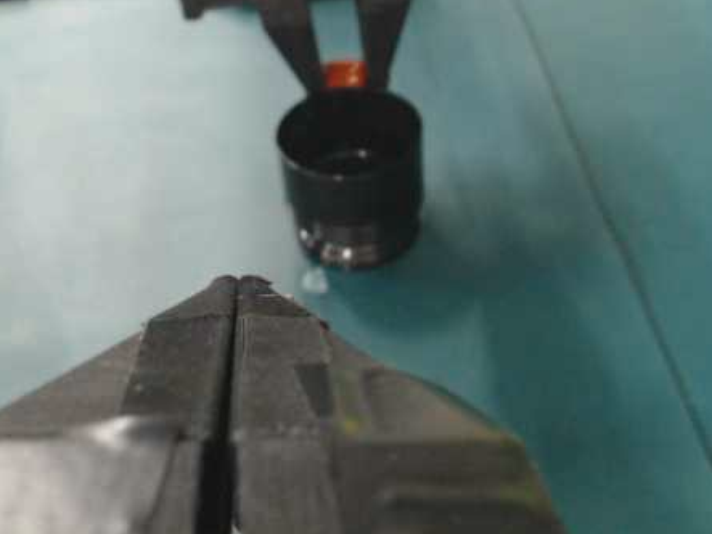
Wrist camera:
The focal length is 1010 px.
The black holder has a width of 6.4 cm.
